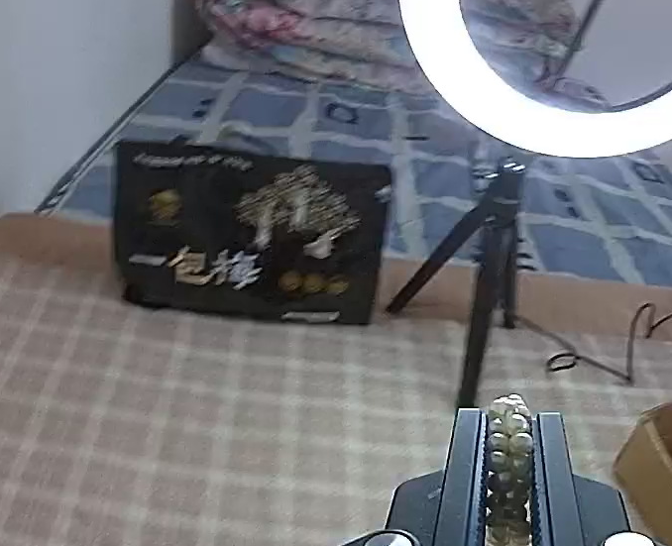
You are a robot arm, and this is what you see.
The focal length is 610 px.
Estimate the distance from the camera to the point at (520, 438). Use meters.
0.113 meters
does the camera sit more than 0.8 meters from the point at (11, 457)
(yes/no)
No
The point at (236, 80) — depth? Use meters.
1.087 meters
Tell me the distance from the camera to the point at (115, 396). Use meters.
0.446 meters
What's the distance from my viewpoint to the point at (551, 390)? Use meters.
0.504 meters
Can you tell how far the point at (372, 484) is from the camera? Use meters.
0.411 meters
